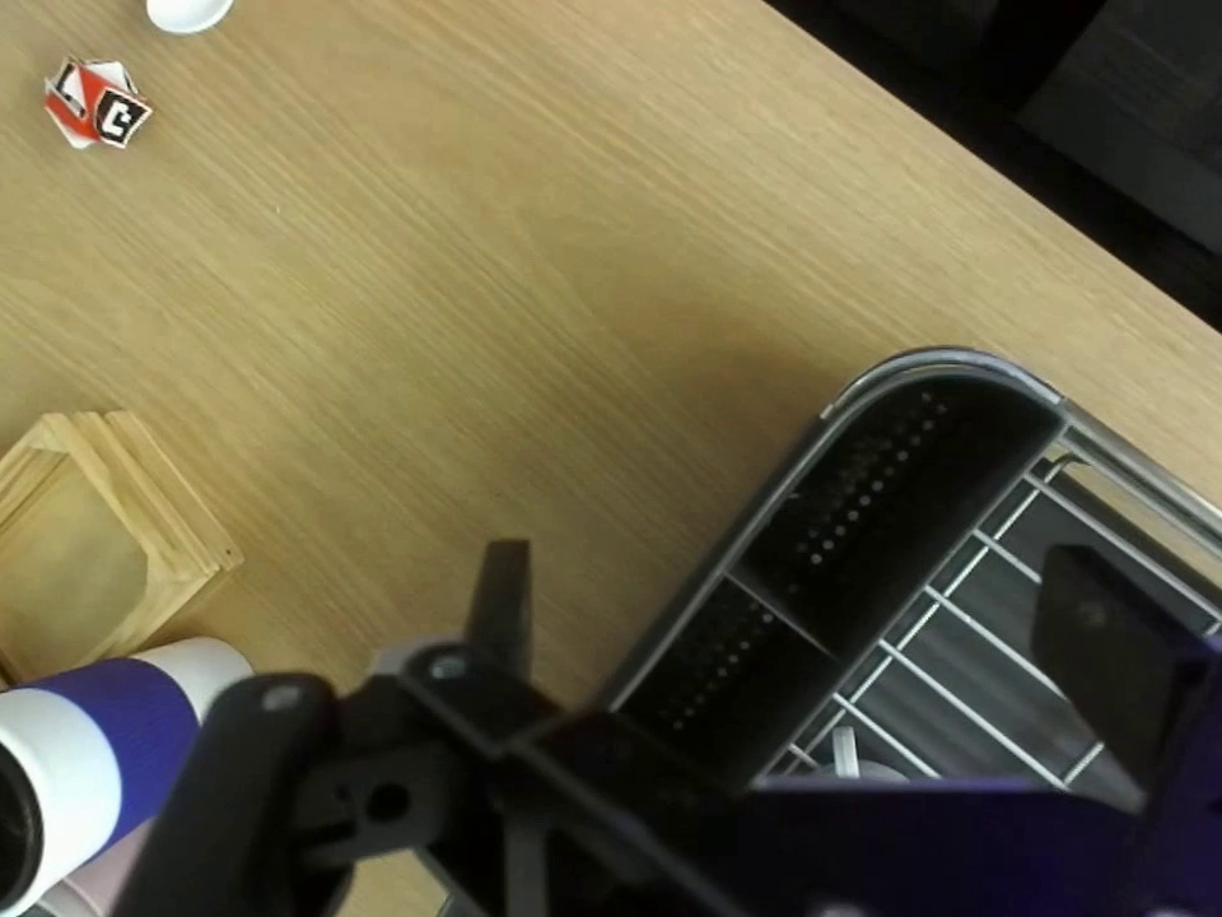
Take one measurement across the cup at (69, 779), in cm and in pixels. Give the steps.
Actual size: about 8.1 cm
Endpoints: (40, 680), (92, 856)
Apparent size = sqrt((92 - 40)^2 + (856 - 680)^2) = 184 px
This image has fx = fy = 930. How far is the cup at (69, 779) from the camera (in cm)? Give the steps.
Distance from the camera = focal length * actual size / apparent size = 930 * 8.1 / 184 = 40.9 cm
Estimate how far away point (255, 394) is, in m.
0.504
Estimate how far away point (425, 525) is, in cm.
48.8
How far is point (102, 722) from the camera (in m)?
0.420
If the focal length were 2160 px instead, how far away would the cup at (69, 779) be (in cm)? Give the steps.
Distance from the camera = focal length * actual size / apparent size = 2160 * 8.1 / 184 = 95.1 cm
